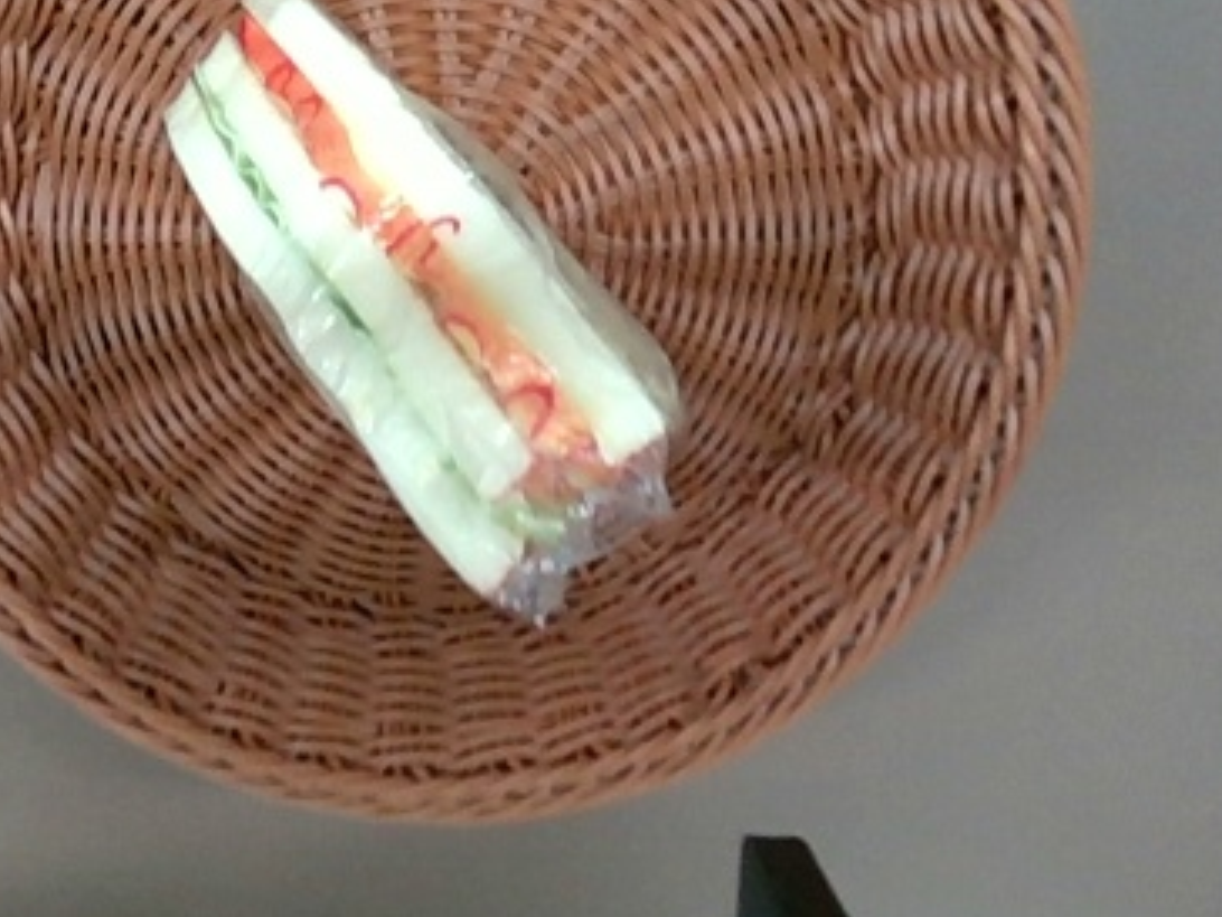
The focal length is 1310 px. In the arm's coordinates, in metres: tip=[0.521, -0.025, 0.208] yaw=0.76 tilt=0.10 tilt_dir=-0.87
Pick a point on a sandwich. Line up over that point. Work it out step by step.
Sandwich: pixel (411, 297)
Where the gripper would land: (417, 427)
Gap right in the picture ~ 0.004 m
Gap up in the picture ~ 0.053 m
Picture right, in the arm's axes = (cos(yaw), sin(yaw)) = (cos(0.76), sin(0.76)) = (0.725, 0.689)
Picture up, in the arm's axes = (-sin(yaw), cos(yaw)) = (-0.689, 0.725)
Move = gap right * picture right + gap up * picture up = 0.004 * (0.725, 0.689) + 0.053 * (-0.689, 0.725) = (-0.034, 0.041) m
Goal = tip + move = (0.521, -0.025) + (-0.034, 0.041) = (0.487, 0.016) m
Distance to move = sqrt((-0.034)**2 + 0.041**2) = 0.053 m
Already lined up (within 0.02 m)? 0.053 >= 0.02, so no
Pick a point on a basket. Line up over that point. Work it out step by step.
Basket: pixel (891, 55)
Where the gripper would land: (417, 427)
Gap right in the picture ~ 0.116 m
Gap up in the picture ~ 0.098 m
Picture right, in the arm's axes = (cos(yaw), sin(yaw)) = (cos(0.76), sin(0.76)) = (0.725, 0.689)
Picture up, in the arm's axes = (-sin(yaw), cos(yaw)) = (-0.689, 0.725)
Move = gap right * picture right + gap up * picture up = 0.116 * (0.725, 0.689) + 0.098 * (-0.689, 0.725) = (0.017, 0.151) m
Goal = tip + move = (0.521, -0.025) + (0.017, 0.151) = (0.538, 0.126) m
Distance to move = sqrt(0.017**2 + 0.151**2) = 0.152 m
Already lined up (within 0.02 m)? 0.152 >= 0.02, so no
